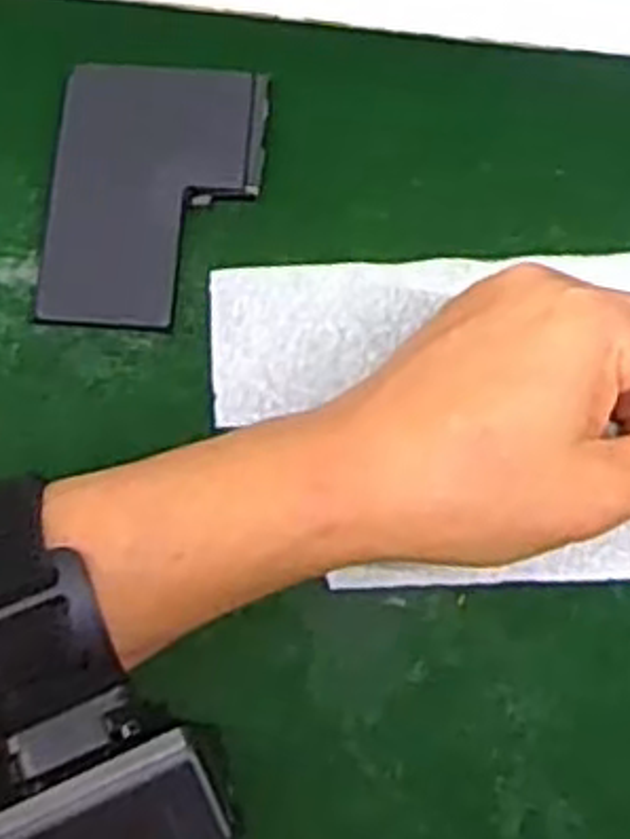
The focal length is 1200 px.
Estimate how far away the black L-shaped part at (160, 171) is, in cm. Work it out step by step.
Endpoints: (146, 65), (146, 330)
Actual size ≈ 8.4 cm
Size in the image = 330 - 65 = 265 px
Depth = focal length · actual size / size in the image = 1200 · 8.4 / 265 = 38.0 cm
